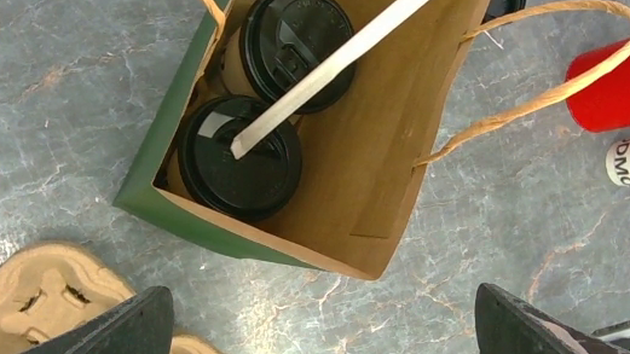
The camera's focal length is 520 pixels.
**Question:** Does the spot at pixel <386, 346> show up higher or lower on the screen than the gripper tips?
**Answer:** lower

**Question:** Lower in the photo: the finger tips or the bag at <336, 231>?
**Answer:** the finger tips

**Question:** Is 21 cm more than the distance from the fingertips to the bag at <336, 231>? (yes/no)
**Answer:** yes

